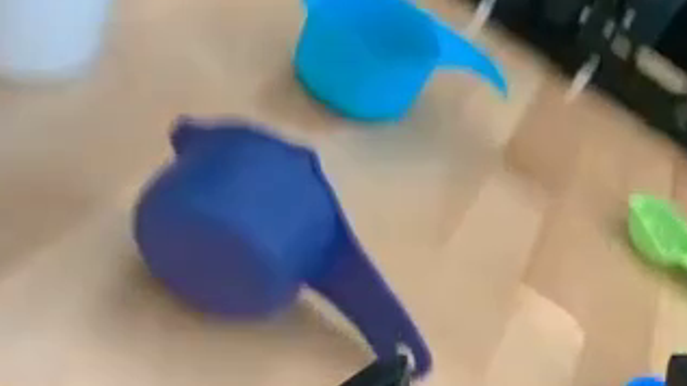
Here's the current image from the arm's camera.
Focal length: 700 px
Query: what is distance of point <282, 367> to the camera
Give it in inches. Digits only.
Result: 11.9
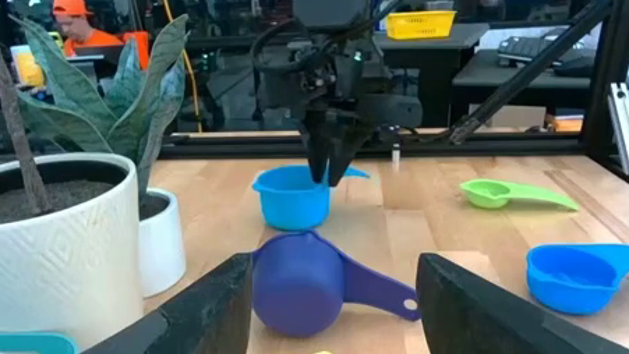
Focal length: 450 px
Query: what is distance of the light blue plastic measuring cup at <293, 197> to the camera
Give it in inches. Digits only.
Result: 19.6
